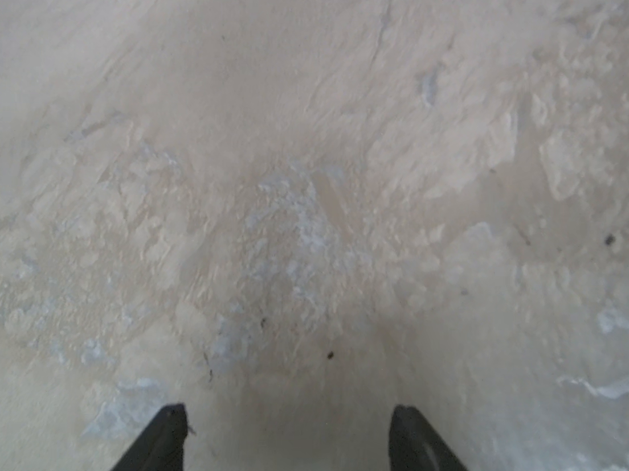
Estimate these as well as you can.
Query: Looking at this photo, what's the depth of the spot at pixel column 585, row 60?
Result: 113 millimetres
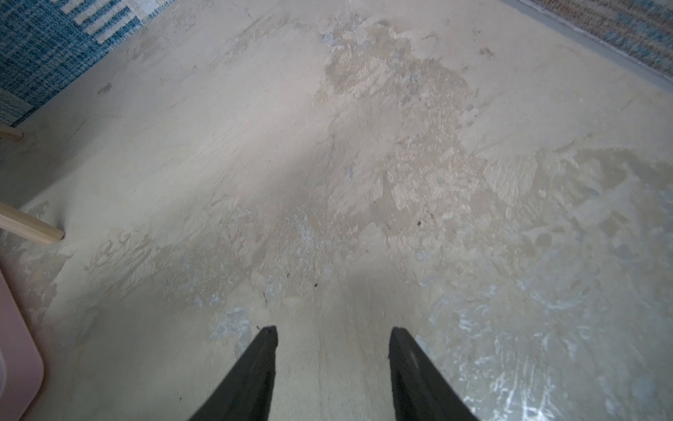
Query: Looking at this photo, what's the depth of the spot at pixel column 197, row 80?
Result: 268 millimetres
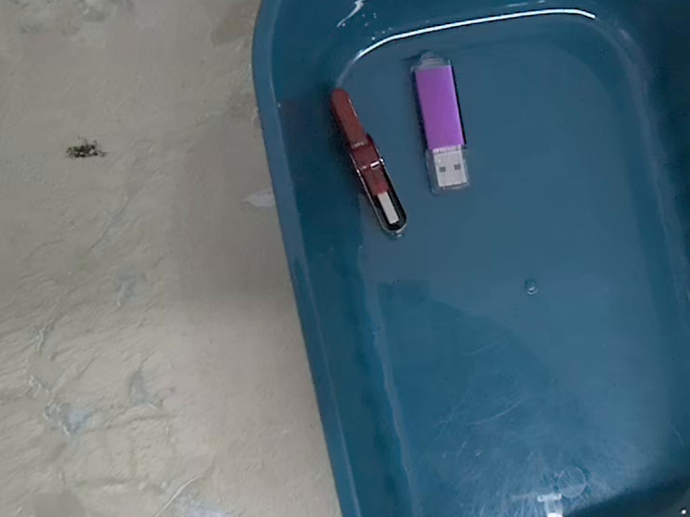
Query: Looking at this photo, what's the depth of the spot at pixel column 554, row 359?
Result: 245 millimetres
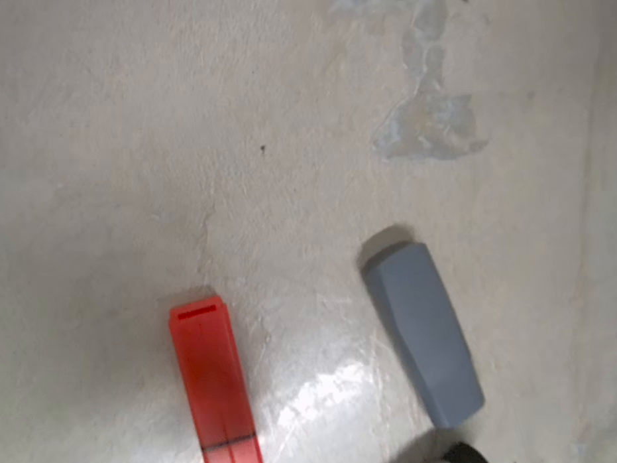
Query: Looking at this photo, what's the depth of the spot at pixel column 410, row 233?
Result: 135 millimetres
